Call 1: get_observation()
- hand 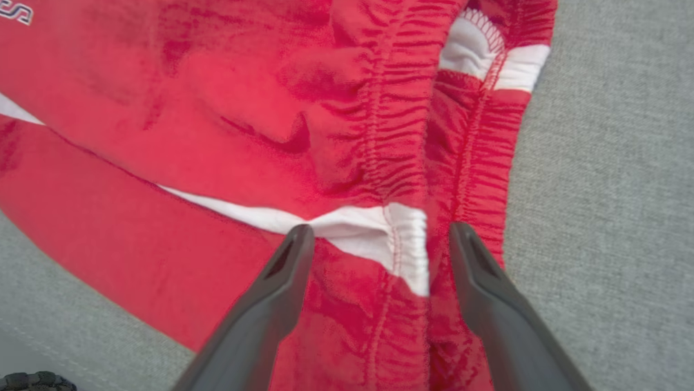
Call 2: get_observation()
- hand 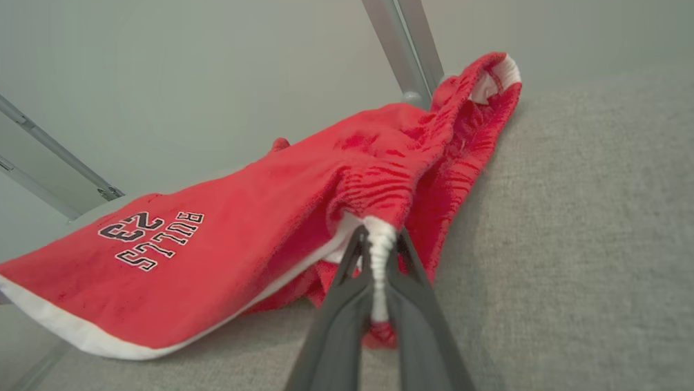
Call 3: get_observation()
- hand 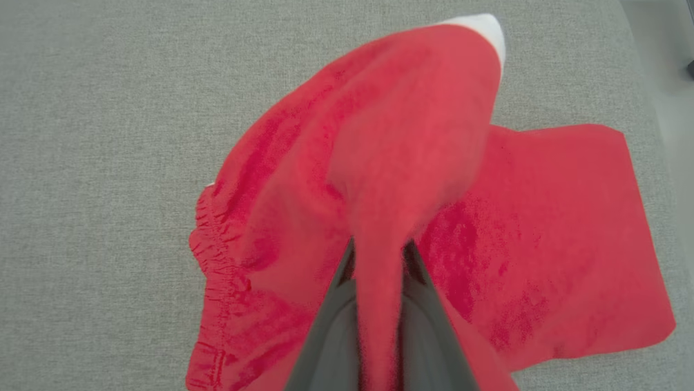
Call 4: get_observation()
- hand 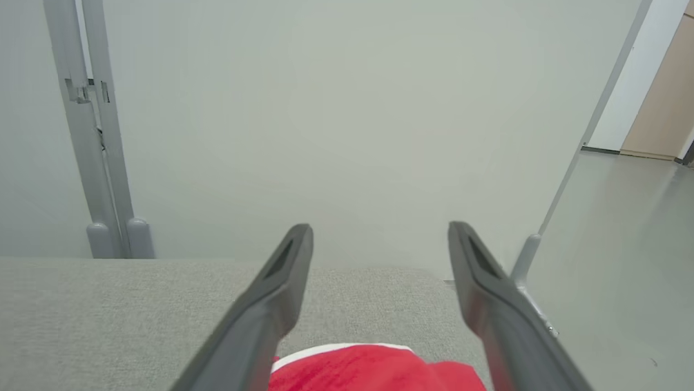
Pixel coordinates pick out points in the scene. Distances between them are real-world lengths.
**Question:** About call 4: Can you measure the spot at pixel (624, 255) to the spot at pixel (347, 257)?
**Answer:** About 158.3cm

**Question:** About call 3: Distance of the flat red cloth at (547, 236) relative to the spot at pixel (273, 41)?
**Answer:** About 24.6cm

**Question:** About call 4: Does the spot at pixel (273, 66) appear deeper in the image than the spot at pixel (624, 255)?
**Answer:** No

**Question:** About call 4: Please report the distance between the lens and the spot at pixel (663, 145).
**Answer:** About 318.5cm

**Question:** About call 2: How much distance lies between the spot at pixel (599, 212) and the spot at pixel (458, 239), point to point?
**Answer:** About 5.6cm

